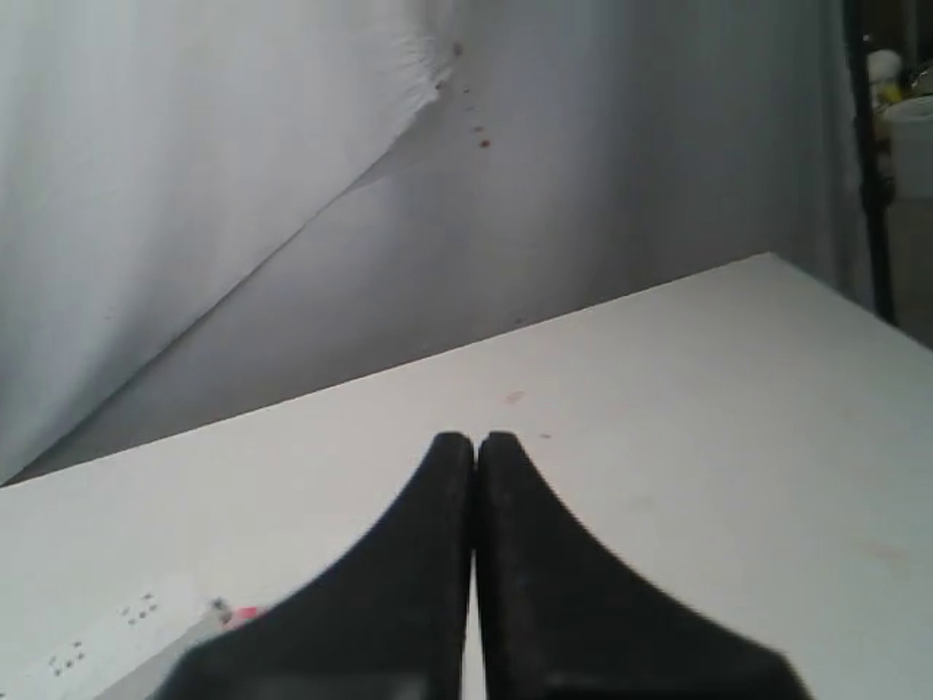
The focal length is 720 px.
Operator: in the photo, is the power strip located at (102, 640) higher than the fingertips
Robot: No
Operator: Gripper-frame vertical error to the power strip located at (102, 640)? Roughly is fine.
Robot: 25 centimetres down
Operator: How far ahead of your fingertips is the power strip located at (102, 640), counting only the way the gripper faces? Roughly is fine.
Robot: 23 centimetres
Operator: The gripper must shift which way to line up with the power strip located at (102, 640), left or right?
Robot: Left
